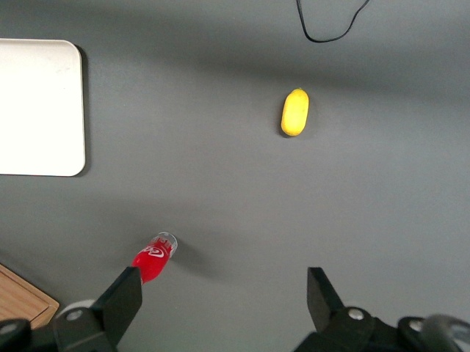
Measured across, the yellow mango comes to 1.7 inches.
